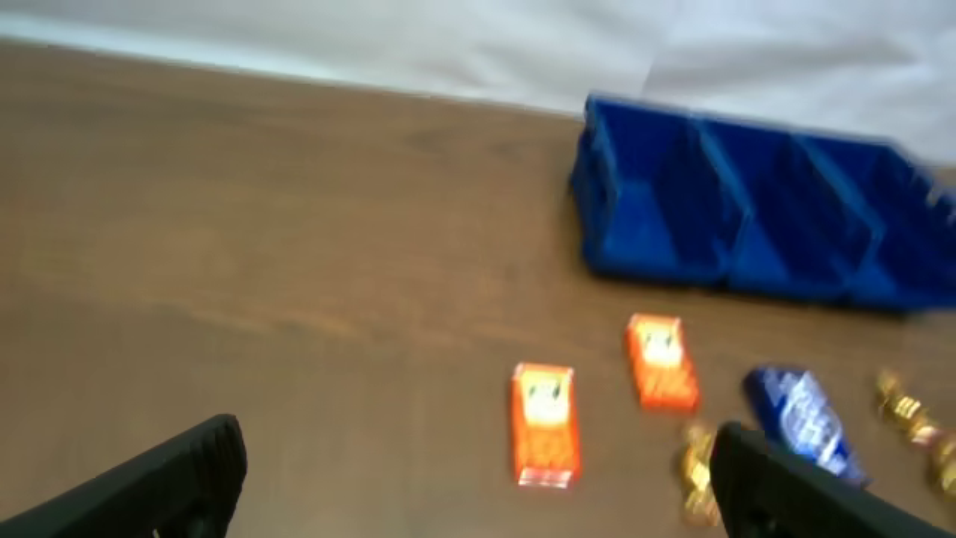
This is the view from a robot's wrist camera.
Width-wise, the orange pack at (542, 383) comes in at thirty-eight millimetres.
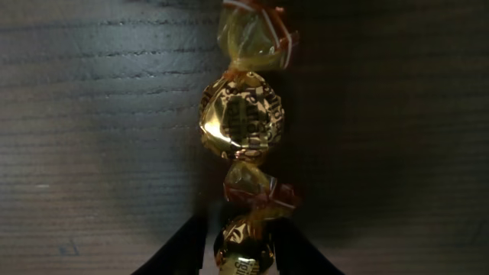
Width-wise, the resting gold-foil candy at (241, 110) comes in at twenty-two millimetres.
